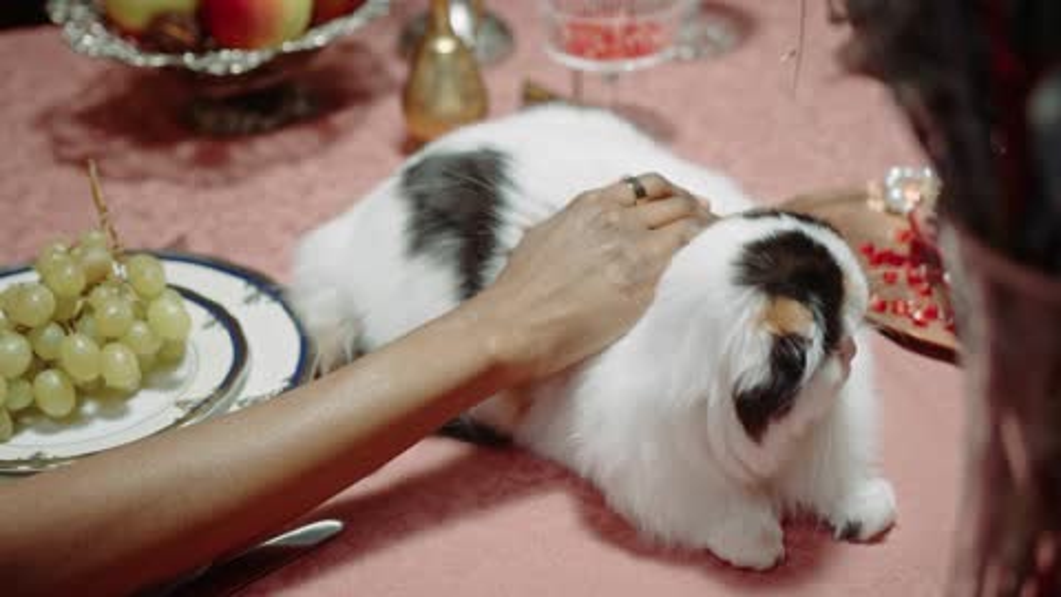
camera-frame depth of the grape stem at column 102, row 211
Approximately 128.6 centimeters.

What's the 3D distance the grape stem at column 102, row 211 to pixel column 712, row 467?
It comes to 44.4 centimeters.

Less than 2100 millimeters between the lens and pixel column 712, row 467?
yes

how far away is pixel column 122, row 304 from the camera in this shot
Looks like 124.9 centimeters.

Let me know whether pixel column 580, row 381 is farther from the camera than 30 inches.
yes

